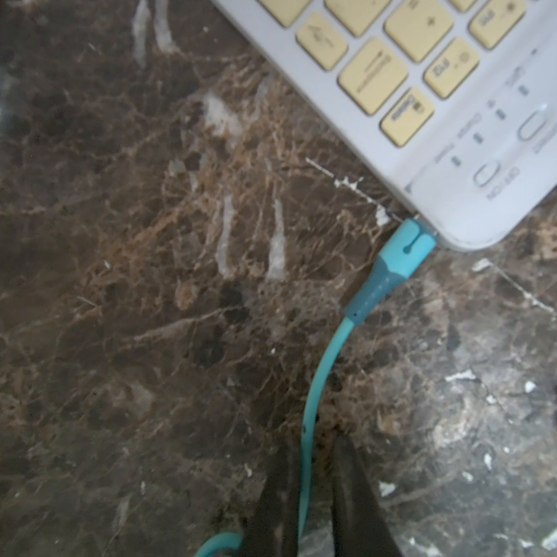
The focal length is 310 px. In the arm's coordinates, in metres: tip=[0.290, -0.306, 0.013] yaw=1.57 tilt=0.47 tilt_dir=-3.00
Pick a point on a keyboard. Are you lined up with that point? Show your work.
Keyboard: at (471, 95)
Spot straight below the gripper: (315, 449)
Offset right in the picture ≈ 0.044 m
Offset up in the picture ≈ 0.097 m
Picture right, in the arm's axes = (cos(yaw), sin(yaw)) = (cos(1.57), sin(1.57)) = (0.001, 1.000)
Picture up, in the arm's axes = (-sin(yaw), cos(yaw)) = (-1.000, 0.001)
Move = offset right × picture right + offset up × picture up = 0.044 × (0.001, 1.000) + 0.097 × (-1.000, 0.001) = (-0.097, 0.044) m
Goal = tip + move = (0.290, -0.306) + (-0.097, 0.044) = (0.193, -0.262) m
Length of the move = √((-0.097)² + 0.044²) = 0.107 m
Lined up (within 0.02 m)? 0.107 ≥ 0.02, so no
